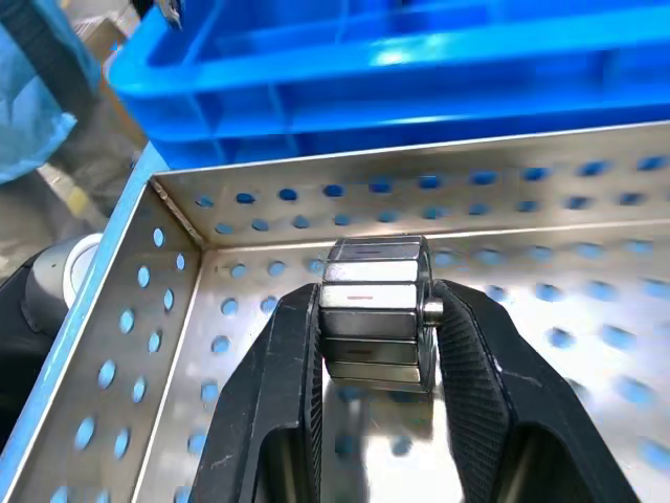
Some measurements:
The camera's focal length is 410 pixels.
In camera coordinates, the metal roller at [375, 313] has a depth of 8.8 centimeters.
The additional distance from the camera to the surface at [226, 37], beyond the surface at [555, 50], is 10.0 centimeters.
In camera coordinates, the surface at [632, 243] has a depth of 13.0 centimeters.
